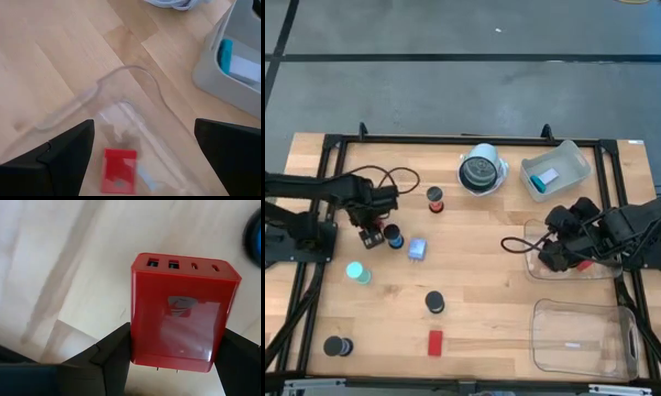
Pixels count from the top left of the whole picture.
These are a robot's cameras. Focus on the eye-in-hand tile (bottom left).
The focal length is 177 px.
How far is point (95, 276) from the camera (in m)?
0.14
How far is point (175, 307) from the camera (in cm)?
7.6
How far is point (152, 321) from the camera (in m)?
0.08
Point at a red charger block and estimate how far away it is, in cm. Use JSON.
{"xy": [180, 319], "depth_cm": 7.9}
